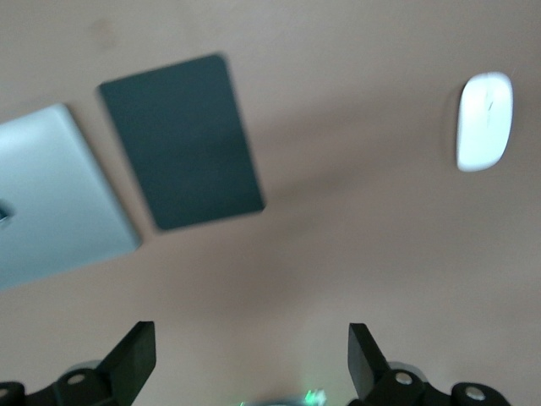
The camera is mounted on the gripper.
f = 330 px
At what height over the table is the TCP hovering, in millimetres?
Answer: about 294mm
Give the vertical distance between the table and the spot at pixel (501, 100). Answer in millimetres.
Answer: about 17mm
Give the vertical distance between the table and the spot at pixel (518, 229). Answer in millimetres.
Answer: about 0mm
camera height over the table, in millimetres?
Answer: about 420mm
